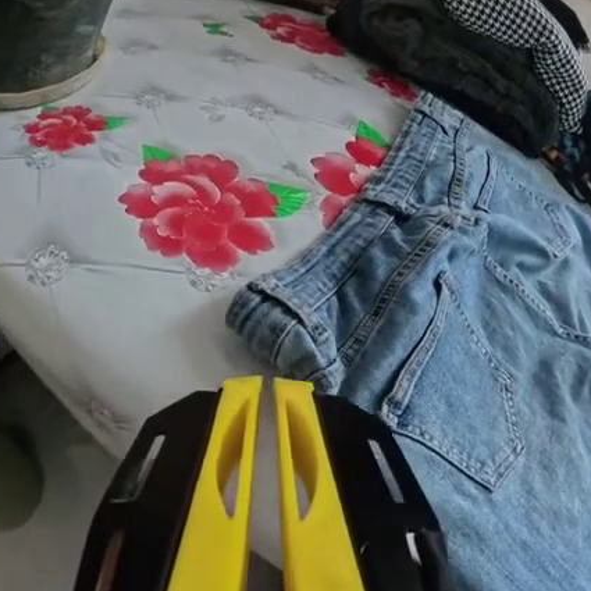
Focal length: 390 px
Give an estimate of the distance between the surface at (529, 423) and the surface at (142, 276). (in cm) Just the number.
37.2

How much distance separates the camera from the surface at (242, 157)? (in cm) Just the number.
40.5

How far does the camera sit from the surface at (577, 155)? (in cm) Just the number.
70.0

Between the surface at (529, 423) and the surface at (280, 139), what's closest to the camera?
surface at (529, 423)

